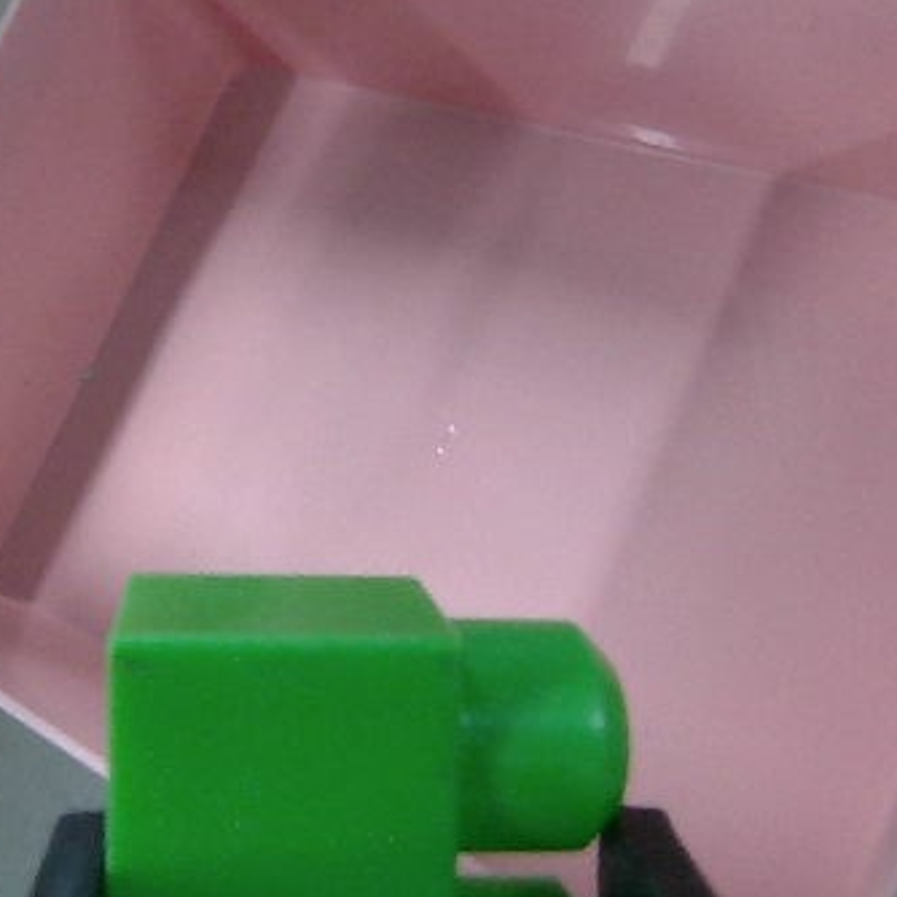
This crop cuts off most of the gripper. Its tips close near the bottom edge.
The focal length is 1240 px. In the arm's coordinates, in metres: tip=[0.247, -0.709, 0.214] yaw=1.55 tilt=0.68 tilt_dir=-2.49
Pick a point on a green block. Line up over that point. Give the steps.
Green block: pixel (302, 812)
Spot straight below the gripper: (360, 882)
Error right in the image ≈ 0.009 m, after correcting for the viewing angle (in raw pixels, the point is left of the landing spot)
Error up in the image ≈ 0.005 m
Image right, in the arm's axes = (cos(yaw), sin(yaw)) = (cos(1.55), sin(1.55)) = (0.021, 1.000)
Image up, in the arm's axes = (-sin(yaw), cos(yaw)) = (-1.000, 0.021)
Move = error right × image right + error up × image up = 0.009 × (0.021, 1.000) + 0.005 × (-1.000, 0.021) = (-0.005, 0.009) m
Target = tip + move = (0.247, -0.709) + (-0.005, 0.009) = (0.242, -0.700) m
Length of the move = √((-0.005)² + 0.009²) = 0.010 m
Lined up before the move (within 0.02 m)? 0.010 < 0.02, so yes
